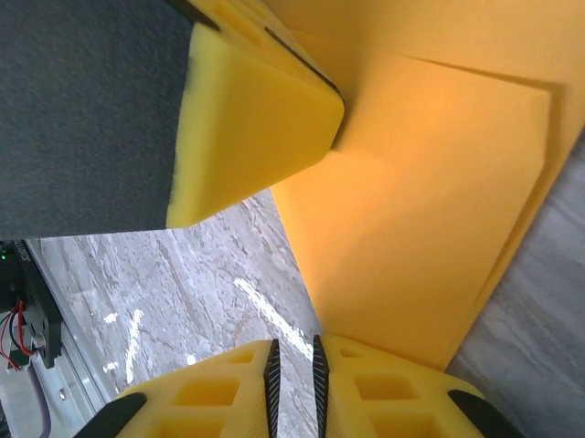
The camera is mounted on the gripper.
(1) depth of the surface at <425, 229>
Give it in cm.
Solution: 7.2 centimeters, roughly.
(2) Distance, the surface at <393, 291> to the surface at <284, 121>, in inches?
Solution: ~1.7 inches
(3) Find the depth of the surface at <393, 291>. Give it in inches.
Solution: 3.1 inches, roughly.
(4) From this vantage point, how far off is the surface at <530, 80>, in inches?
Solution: Roughly 2.2 inches.
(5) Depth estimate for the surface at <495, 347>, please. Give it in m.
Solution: Roughly 0.066 meters.
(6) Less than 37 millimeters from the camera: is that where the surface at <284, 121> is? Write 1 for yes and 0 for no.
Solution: 0
